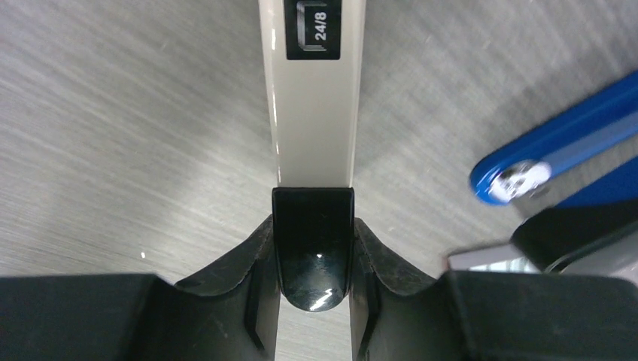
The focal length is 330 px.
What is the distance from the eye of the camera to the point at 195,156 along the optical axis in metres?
0.16

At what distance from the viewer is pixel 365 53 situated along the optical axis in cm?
12.4

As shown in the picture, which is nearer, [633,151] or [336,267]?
[336,267]

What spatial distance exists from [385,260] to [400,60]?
0.08 metres

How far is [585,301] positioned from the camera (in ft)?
0.10

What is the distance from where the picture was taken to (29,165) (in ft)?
0.53

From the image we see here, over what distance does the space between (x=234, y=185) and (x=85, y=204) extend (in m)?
0.09

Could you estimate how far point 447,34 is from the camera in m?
0.12

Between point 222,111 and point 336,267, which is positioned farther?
point 222,111

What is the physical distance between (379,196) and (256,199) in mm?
69

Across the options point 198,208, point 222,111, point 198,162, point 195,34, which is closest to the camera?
point 195,34

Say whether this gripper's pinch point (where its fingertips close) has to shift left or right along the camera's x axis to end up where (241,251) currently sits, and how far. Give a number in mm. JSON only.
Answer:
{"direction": "left", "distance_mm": 20}

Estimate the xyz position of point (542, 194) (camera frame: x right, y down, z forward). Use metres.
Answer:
(0.119, 0.006, 0.172)

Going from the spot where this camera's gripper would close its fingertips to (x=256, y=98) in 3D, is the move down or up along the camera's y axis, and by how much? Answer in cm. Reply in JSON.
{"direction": "up", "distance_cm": 5.3}

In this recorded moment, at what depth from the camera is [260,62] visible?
12.6 cm

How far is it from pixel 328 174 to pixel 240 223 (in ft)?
0.34

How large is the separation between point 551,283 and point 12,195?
0.24 meters

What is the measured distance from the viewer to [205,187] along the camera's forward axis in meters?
0.17

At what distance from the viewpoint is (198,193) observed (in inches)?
6.96

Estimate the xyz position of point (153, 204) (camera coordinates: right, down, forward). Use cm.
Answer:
(-9.3, 1.3, 18.3)

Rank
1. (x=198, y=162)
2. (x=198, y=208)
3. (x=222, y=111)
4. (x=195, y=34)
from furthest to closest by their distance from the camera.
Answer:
(x=198, y=208) > (x=198, y=162) > (x=222, y=111) > (x=195, y=34)

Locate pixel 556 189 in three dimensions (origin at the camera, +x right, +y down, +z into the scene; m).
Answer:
(0.129, 0.004, 0.174)

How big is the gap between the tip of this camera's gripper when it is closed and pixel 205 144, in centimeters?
6.3

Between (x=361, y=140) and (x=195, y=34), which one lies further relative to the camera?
(x=361, y=140)

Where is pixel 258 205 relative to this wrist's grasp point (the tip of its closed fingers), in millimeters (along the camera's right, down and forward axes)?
(-32, -5, 36)

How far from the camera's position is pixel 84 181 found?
0.555 ft

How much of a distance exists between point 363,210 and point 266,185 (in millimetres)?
58
